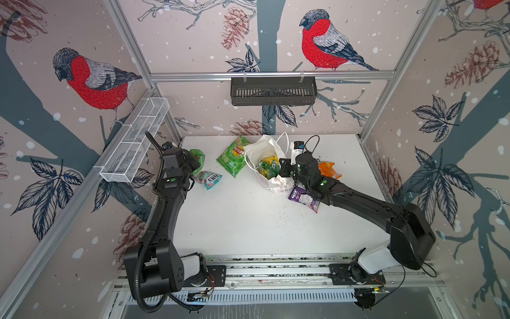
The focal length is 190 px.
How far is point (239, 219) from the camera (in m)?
0.898
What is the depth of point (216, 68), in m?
0.947
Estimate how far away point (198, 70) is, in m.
0.946
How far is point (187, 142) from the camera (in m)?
1.208
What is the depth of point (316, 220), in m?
0.898
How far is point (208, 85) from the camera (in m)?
1.006
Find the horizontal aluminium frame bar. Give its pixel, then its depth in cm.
(243, 75), 91.4 cm
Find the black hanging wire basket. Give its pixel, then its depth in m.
(244, 92), 0.948 m
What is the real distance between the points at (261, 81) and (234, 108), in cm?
24.3
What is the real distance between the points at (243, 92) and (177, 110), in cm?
43.6
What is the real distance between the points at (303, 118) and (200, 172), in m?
0.671
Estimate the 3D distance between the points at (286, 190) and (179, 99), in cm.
75.6
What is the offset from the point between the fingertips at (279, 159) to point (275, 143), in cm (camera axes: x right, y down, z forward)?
-1.8, -7.1, 0.3
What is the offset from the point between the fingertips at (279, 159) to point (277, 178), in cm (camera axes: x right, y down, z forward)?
-0.9, 7.8, -2.4
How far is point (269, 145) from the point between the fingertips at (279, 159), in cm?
8.6
